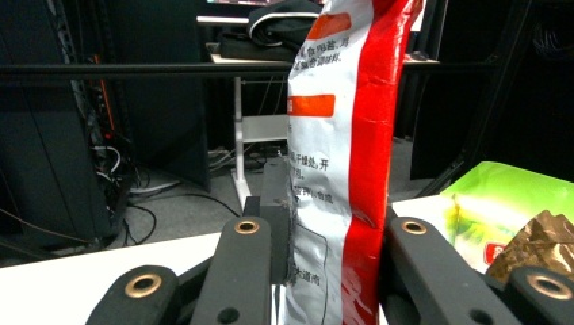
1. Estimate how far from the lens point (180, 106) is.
128.2 centimeters or so.
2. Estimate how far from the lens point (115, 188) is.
135.9 centimeters or so.
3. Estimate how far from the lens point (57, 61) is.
91.6 centimeters or so.
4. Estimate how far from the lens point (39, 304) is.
28.6 centimeters or so.
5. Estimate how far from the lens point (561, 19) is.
106.7 centimeters or so.
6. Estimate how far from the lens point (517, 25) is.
113.1 centimeters or so.
